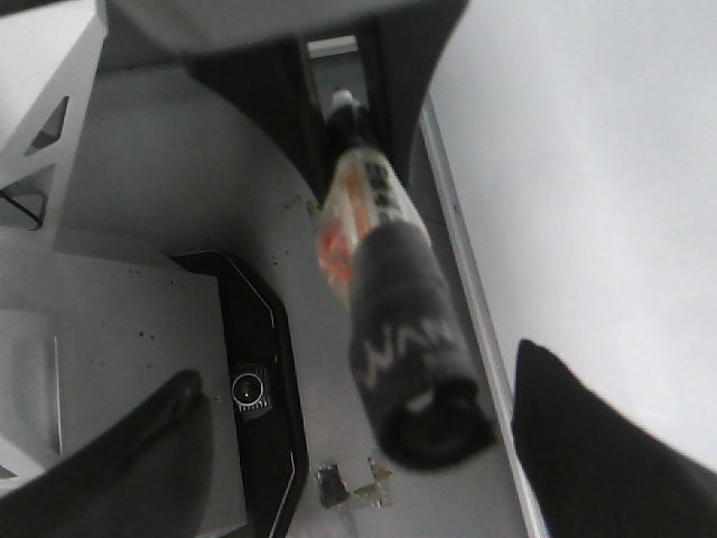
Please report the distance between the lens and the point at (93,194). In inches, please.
Looks like 45.3 inches.

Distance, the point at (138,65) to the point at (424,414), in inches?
Approximately 52.4 inches.

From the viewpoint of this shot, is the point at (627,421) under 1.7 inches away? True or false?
False.

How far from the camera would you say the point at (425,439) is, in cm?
It's 9.0 centimetres away.

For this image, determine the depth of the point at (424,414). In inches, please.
3.4 inches.

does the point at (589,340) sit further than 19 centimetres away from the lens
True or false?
True.

